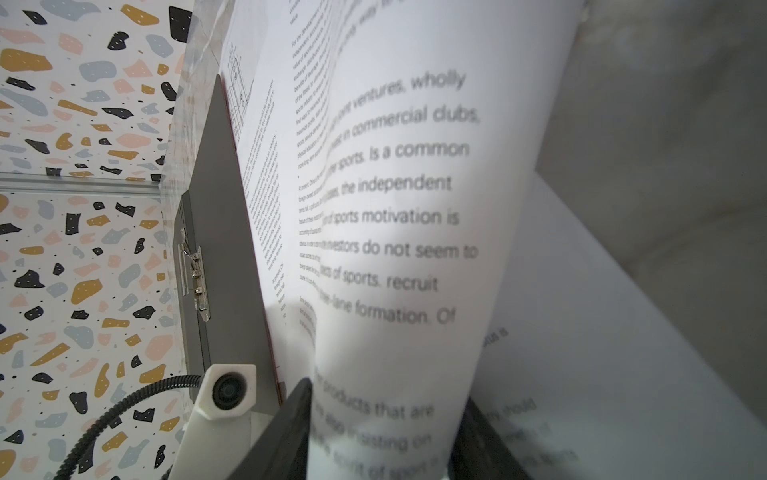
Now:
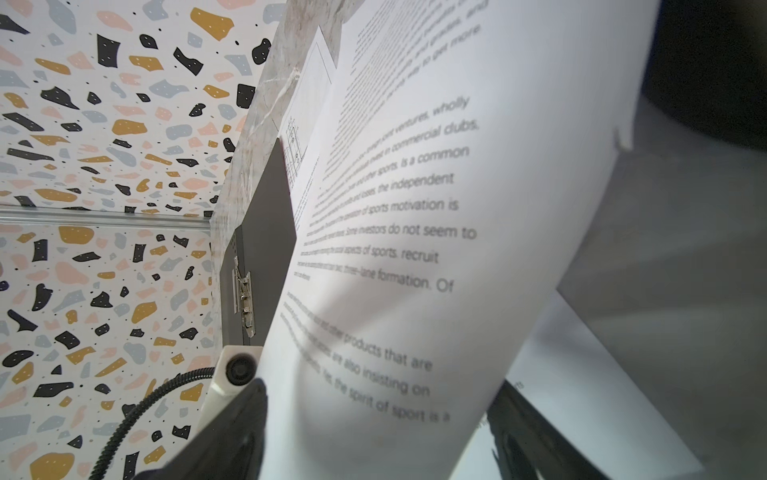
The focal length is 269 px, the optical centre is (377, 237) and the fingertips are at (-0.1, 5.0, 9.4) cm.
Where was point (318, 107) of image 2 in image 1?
[263, 23]
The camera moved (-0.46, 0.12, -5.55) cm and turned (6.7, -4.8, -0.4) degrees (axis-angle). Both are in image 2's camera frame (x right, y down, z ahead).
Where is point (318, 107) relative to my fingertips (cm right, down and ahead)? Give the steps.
Match in image 1: (263, 23)
Lens distortion: small
Without the rotation = (263, 23) rotated by (-6.7, 4.8, 0.4) degrees = (298, 75)
Disparity in y = 75 - 107 = -32 px
Pixels from centre = 75 - 237 = -162 px
Depth = (focal length * move down - pixels from centre * move ahead) / disparity = (269 * 0.12 - (-162) * (-5.55)) / (-32) = (32.28 - 899.1) / (-32) = -866.82 / (-32) = 27.1 cm
Right of the camera ~ -6.0 cm
Down from the camera ~ -12.3 cm
Offset = (right, down, depth) - fingertips = (-6.0, -12.3, 27.1) - (-0.1, 5.0, 9.4) = (-5.9, -17.3, 17.7) cm
Would the fingertips close on that exact spot? no
